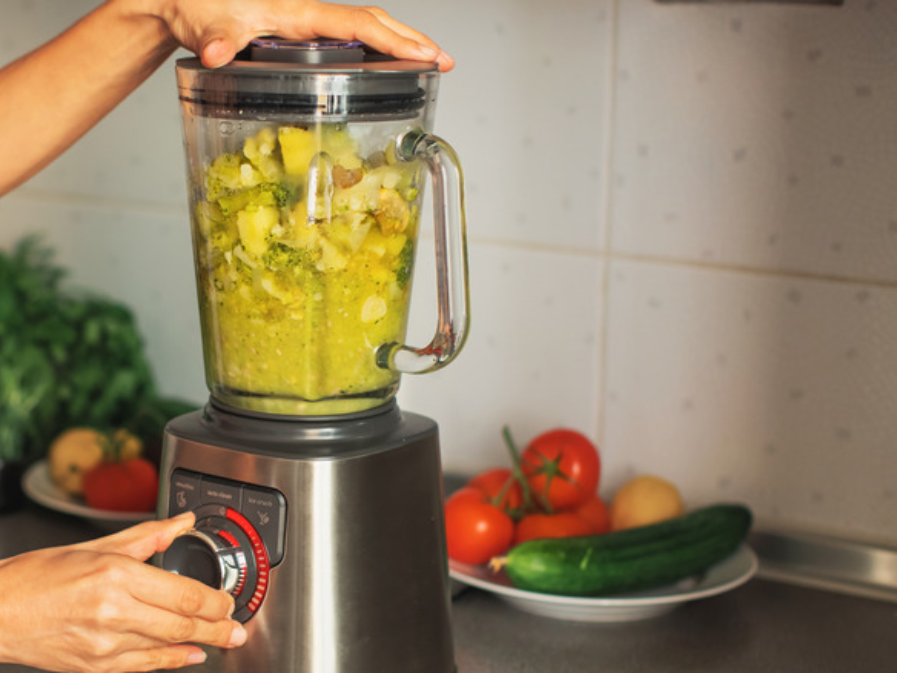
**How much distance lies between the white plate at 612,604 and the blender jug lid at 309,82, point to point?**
approx. 0.47 meters

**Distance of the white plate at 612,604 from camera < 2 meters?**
yes

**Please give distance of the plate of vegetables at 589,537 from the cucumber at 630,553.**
approx. 0.03 meters

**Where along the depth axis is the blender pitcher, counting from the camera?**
approx. 1.19 meters

